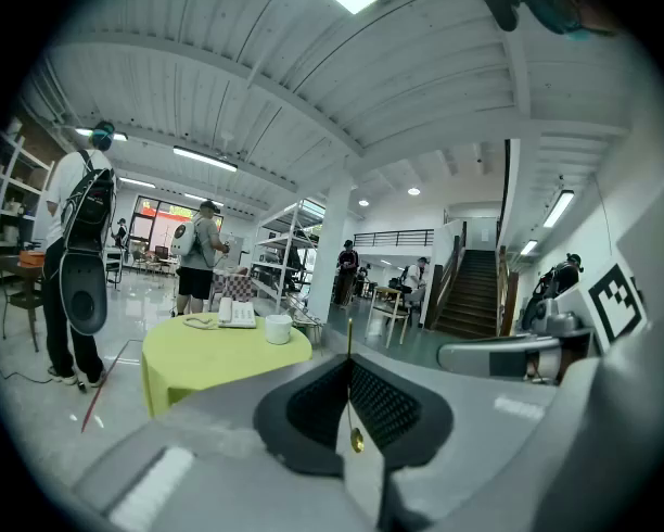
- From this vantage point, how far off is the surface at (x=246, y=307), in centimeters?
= 71.7
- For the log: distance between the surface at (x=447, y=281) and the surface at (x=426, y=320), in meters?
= 1.170
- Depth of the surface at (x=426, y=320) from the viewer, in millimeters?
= 2665
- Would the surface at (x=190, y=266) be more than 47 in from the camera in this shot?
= yes
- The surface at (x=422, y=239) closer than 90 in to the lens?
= no
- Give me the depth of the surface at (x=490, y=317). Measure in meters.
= 2.231
